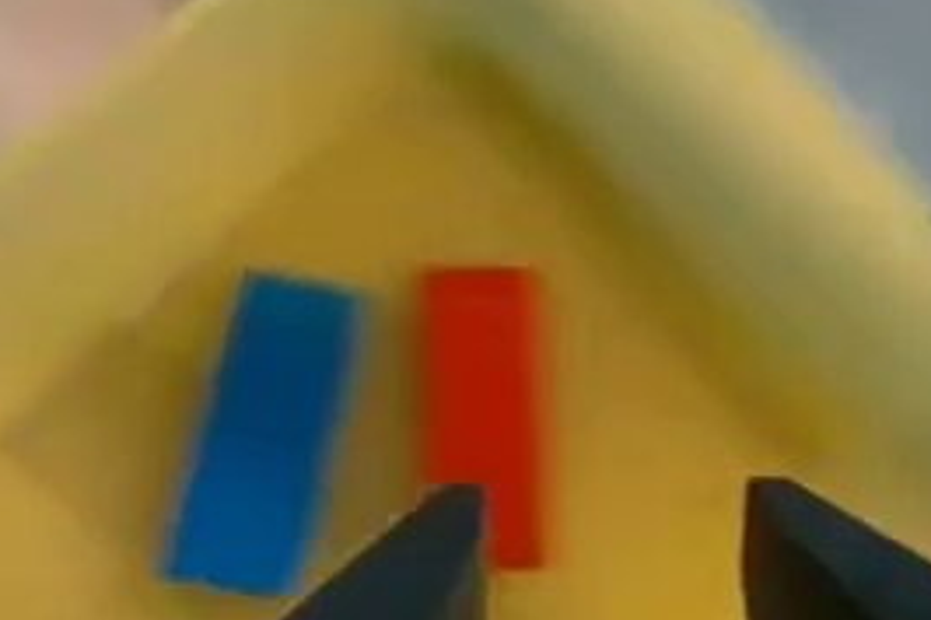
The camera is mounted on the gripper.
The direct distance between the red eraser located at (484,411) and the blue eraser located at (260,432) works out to 3 cm.
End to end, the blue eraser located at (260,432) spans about 5 cm.
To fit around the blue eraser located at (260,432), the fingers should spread 2 cm.
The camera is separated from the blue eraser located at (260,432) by 17 cm.
